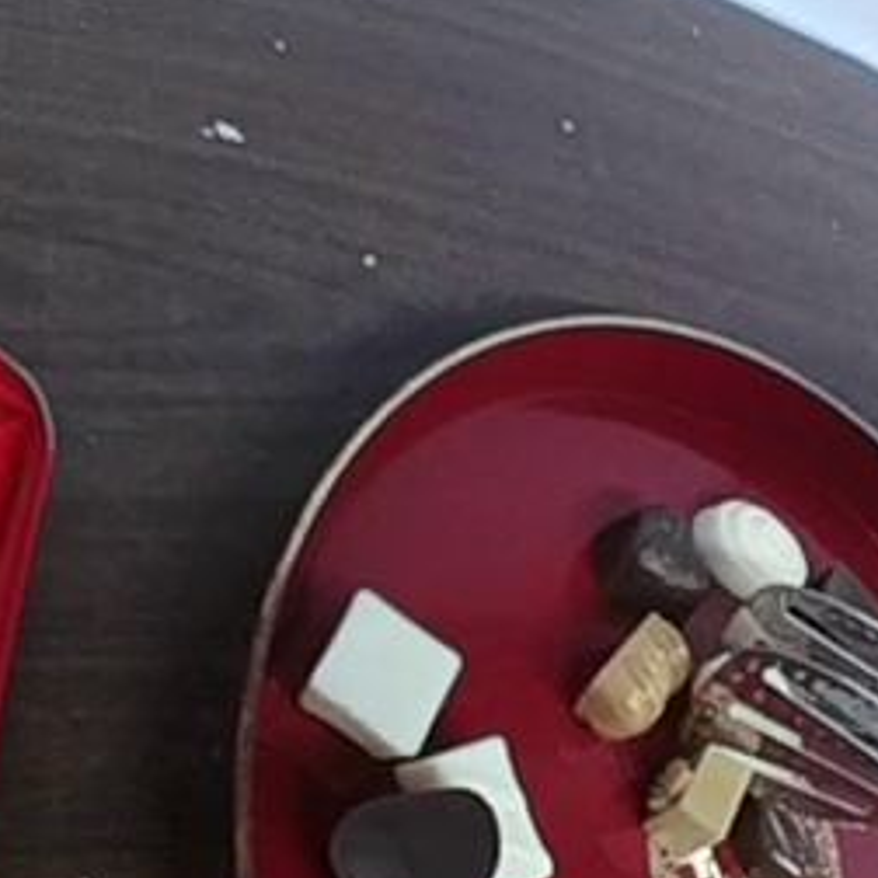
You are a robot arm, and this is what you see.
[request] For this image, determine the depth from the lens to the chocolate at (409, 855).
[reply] Around 0.227 m
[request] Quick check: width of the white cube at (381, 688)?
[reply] Around 0.028 m
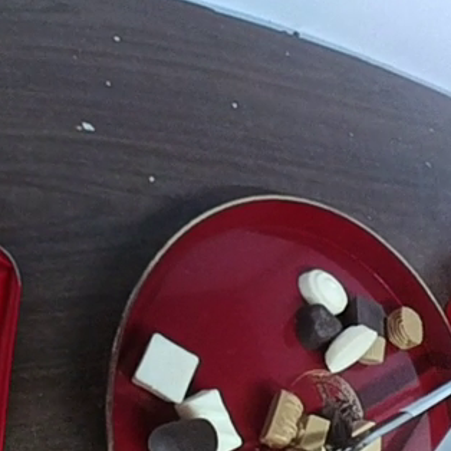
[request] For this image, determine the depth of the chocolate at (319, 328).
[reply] Around 0.298 m
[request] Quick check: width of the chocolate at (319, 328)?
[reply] Around 0.029 m
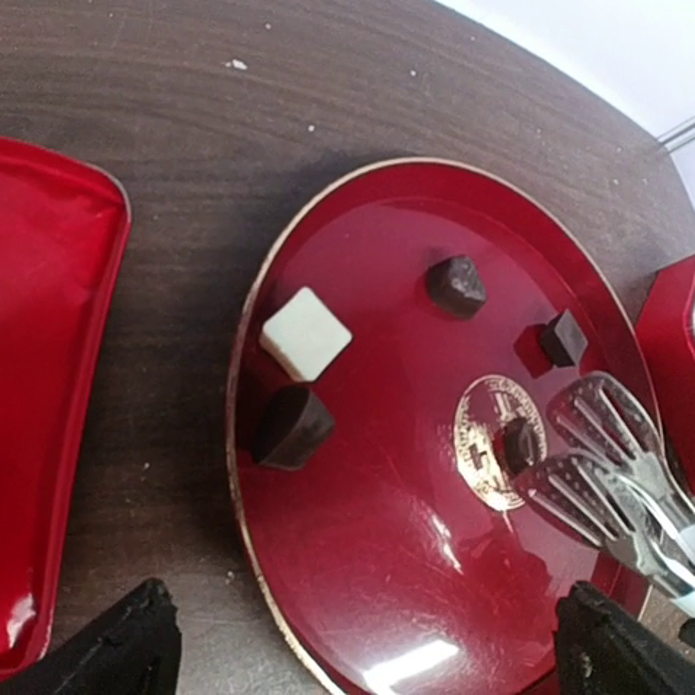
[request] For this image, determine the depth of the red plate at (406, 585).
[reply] Around 0.193 m
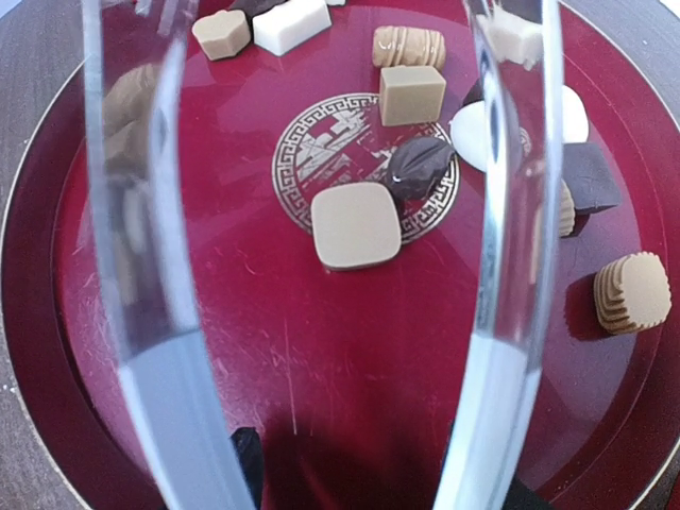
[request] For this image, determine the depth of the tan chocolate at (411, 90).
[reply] Around 0.121 m
